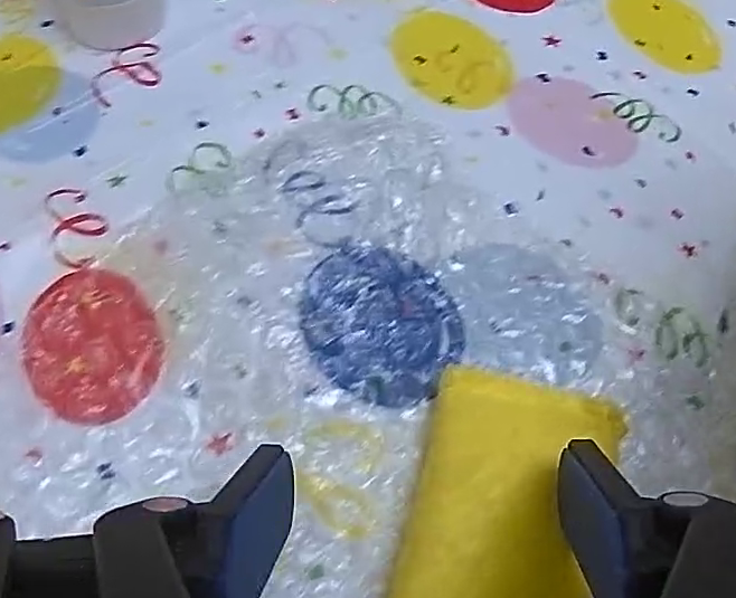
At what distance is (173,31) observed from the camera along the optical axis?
25.4 centimetres

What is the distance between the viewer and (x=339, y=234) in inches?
8.58

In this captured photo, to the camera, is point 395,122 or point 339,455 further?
point 395,122

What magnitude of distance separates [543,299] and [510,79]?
0.260ft

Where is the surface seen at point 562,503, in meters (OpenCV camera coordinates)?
(0.035, 0.038, 0.149)

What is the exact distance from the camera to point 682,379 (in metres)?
0.202

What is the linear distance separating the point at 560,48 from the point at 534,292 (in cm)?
9.7

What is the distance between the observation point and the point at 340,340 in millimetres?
202

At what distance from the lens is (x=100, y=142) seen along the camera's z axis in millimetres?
227

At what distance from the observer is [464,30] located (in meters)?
0.263

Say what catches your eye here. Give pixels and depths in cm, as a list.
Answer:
- yellow foam block [493,571]: 15.6 cm

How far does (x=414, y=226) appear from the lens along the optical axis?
0.221 m

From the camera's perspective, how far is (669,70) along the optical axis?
0.861 feet

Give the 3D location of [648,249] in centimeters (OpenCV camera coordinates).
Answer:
(7.7, -1.3, 22.3)

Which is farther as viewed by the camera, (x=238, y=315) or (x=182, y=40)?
(x=182, y=40)

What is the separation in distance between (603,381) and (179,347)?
0.103m

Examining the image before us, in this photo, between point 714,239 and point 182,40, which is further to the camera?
point 182,40
